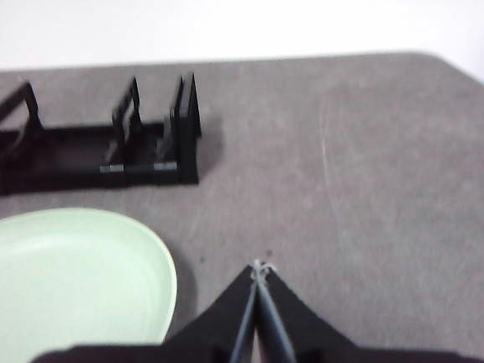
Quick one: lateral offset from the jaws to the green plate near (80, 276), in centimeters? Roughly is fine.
left by 13 centimeters

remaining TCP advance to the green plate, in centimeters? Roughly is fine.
about 13 centimeters

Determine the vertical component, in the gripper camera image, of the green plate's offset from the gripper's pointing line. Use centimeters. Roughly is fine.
down by 8 centimeters

